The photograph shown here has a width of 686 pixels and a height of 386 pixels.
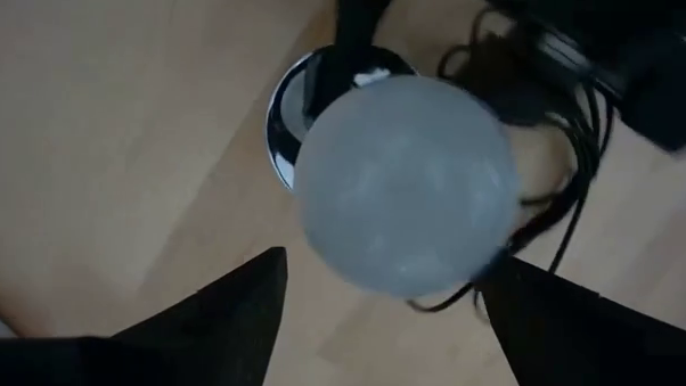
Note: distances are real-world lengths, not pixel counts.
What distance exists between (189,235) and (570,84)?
0.213 m

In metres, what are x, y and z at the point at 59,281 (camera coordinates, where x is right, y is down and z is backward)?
(-0.173, 0.054, -0.225)

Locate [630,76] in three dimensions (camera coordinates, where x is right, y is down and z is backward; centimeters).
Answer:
(9.9, -4.0, -12.7)

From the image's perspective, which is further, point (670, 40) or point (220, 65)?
point (220, 65)

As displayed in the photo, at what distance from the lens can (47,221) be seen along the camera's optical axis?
8.42 inches

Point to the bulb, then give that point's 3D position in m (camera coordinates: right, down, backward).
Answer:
(407, 185), at (0.015, -0.002, -0.088)

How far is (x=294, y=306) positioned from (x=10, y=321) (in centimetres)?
17.3

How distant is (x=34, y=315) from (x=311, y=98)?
0.217 m

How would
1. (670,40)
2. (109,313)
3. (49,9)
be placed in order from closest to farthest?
(670,40) < (49,9) < (109,313)

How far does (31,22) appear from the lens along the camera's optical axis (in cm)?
18.5

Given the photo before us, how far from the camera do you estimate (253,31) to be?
20.3 cm

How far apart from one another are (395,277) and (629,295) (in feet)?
1.049

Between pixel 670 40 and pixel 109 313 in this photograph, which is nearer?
pixel 670 40

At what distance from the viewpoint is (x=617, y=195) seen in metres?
0.276

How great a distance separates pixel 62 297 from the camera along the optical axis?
22.8 centimetres

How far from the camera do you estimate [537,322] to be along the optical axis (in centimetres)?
7.8

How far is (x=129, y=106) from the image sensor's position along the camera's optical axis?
0.669 feet

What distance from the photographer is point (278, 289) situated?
97mm
